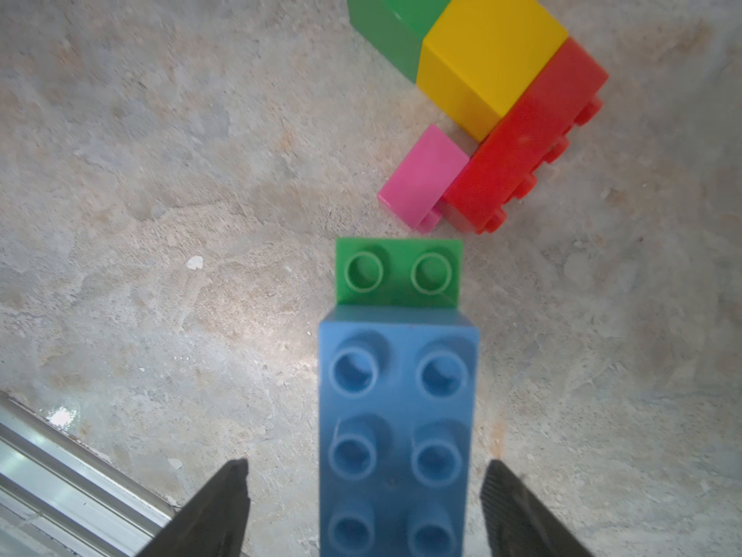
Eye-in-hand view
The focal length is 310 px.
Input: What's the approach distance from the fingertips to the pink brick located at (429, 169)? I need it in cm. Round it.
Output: Approx. 6 cm
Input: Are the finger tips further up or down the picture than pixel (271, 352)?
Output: Down
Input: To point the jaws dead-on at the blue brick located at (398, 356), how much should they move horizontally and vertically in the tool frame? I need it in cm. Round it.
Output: Right 1 cm, up 5 cm
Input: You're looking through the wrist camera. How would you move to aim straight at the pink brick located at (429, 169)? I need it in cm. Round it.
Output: Right 2 cm, up 7 cm
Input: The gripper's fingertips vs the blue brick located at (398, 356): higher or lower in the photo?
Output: Lower
